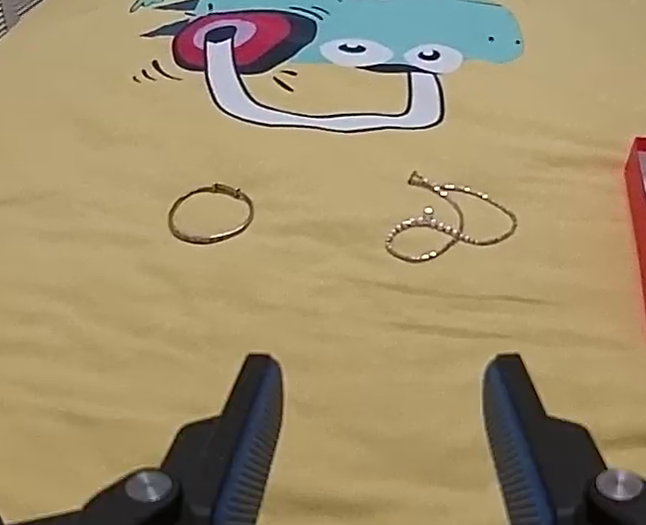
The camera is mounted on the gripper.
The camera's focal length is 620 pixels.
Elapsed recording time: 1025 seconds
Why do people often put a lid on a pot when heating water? A lid keeps heat and steam in, so the water boils faster.
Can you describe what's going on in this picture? Two pieces of gold-toned jewelry, a round bangle and a beaded strand, lie on a yellow cloth printed with a teal cartoon creature. The two black jaws of a gripper reach in from the bottom, and part of something red shows at the right edge.
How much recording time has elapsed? The elapsed recording time is 1025 seconds.
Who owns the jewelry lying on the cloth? The photo doesn't show who it belongs to, so I can't tell.
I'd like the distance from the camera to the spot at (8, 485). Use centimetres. 31.9
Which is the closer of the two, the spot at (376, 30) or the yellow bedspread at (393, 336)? yellow bedspread at (393, 336)
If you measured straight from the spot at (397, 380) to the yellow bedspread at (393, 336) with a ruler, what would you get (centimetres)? 3.4
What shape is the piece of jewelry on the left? It is a round ring shape, like a simple hoop.
